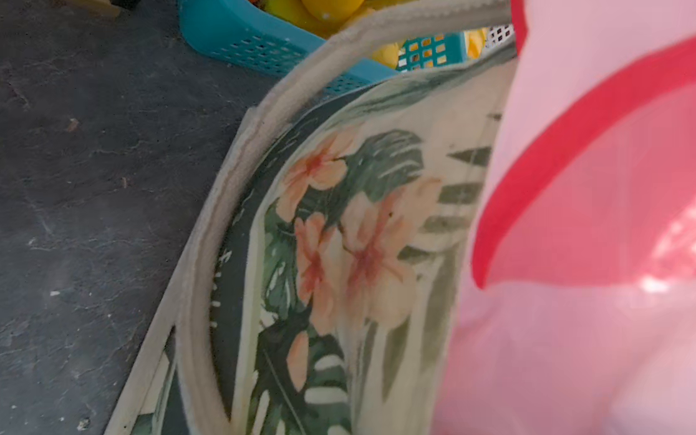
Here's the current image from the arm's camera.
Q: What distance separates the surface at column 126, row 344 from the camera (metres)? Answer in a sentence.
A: In camera coordinates, the surface at column 126, row 344 has a depth of 0.259 metres.
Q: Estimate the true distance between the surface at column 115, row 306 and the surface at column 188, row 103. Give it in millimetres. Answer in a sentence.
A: The estimated distance from the surface at column 188, row 103 to the surface at column 115, row 306 is 138 millimetres.
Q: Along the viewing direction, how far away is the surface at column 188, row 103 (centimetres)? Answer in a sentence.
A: From the viewpoint of this photo, the surface at column 188, row 103 is 31.1 centimetres away.
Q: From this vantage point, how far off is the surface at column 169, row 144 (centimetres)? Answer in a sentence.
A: Measured from the camera, the surface at column 169, row 144 is 29.8 centimetres away.
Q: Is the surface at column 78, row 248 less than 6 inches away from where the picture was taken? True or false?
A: False.
